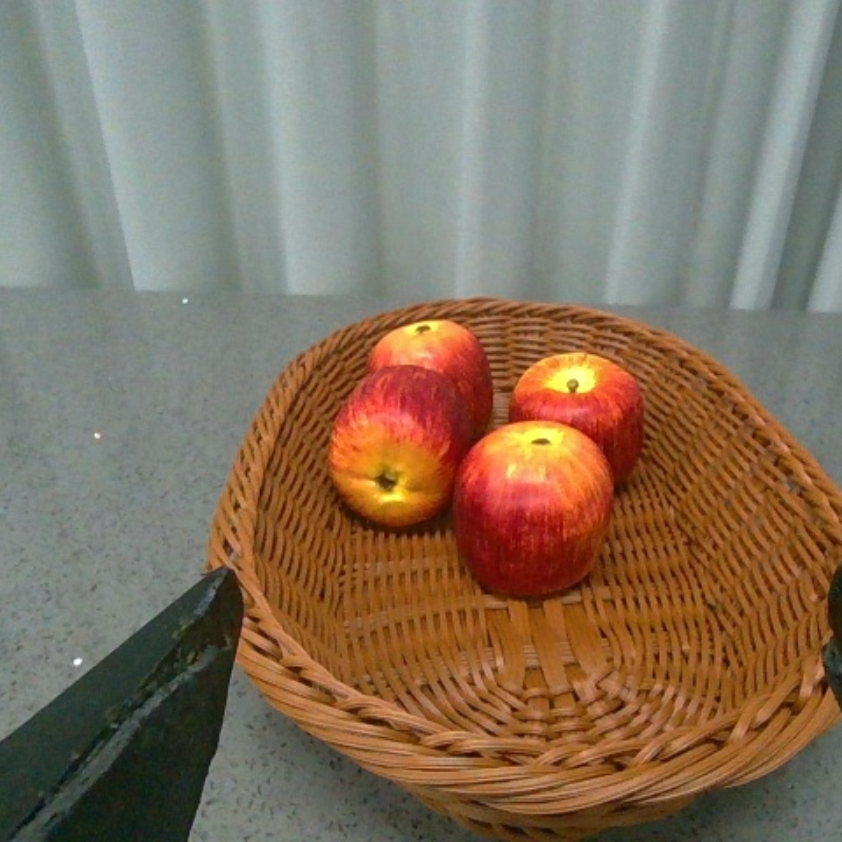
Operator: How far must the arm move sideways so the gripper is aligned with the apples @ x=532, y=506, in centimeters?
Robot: 1.9 cm to the right.
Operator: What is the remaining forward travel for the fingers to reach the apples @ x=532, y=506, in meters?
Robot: 0.143 m.
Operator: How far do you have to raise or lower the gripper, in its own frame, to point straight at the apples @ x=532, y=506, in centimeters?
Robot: 9.2 cm down.
